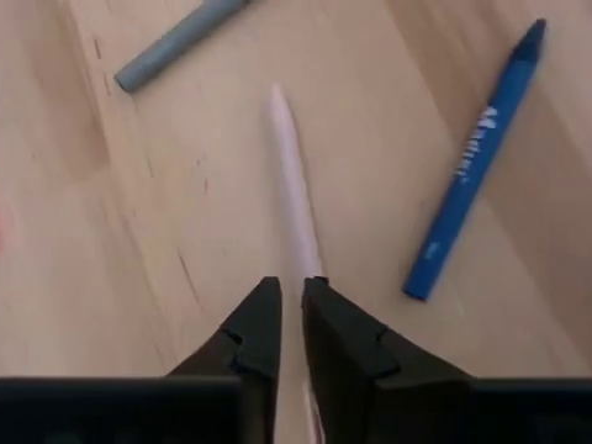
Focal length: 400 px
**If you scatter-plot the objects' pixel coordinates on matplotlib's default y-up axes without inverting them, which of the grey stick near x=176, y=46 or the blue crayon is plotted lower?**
the grey stick

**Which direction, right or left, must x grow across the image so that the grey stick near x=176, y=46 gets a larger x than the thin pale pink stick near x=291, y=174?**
left

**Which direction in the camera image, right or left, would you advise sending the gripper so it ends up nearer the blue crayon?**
right

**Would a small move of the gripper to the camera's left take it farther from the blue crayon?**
yes

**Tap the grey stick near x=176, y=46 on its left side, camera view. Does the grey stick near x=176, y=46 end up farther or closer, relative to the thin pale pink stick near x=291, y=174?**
closer

